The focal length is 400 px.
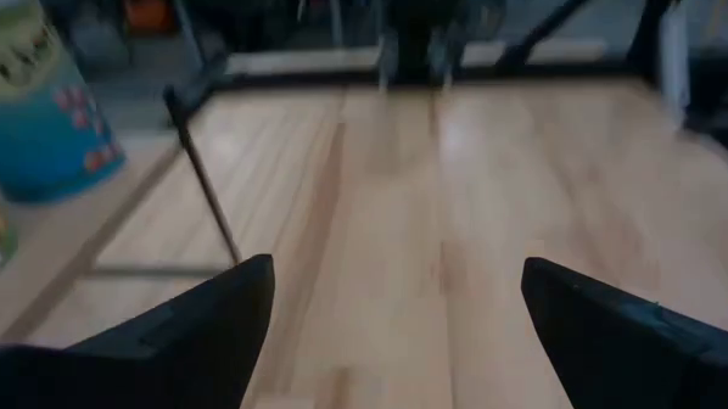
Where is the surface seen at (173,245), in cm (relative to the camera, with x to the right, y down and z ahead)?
(-19.5, 4.2, 40.5)

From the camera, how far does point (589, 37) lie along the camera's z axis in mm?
737

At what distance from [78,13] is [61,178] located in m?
4.533

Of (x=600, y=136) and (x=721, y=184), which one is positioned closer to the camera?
(x=721, y=184)

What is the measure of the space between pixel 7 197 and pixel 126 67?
3.992 m

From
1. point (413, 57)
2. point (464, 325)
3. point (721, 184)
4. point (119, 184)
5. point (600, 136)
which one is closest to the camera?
point (119, 184)

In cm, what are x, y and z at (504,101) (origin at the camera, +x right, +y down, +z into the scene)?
(21.5, -15.7, 59.9)

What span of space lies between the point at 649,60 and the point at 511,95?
0.732 feet

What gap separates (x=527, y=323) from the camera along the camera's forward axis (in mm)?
305

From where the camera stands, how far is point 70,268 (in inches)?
7.35

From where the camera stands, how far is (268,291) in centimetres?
9.9

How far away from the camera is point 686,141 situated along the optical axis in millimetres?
476

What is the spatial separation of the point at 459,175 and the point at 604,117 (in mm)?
250

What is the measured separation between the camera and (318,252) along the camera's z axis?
0.382 m

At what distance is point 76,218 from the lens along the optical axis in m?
0.213

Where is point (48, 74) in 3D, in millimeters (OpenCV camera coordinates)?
(-155, -64, 196)

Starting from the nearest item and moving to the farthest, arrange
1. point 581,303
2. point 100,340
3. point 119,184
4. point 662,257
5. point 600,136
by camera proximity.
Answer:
point 100,340
point 581,303
point 119,184
point 662,257
point 600,136

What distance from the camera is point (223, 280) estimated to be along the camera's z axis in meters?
0.086

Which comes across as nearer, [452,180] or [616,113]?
[452,180]

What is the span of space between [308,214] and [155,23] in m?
4.232

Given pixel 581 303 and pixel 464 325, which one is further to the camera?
pixel 464 325

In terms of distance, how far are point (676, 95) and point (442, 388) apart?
0.554 meters

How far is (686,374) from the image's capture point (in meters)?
0.059
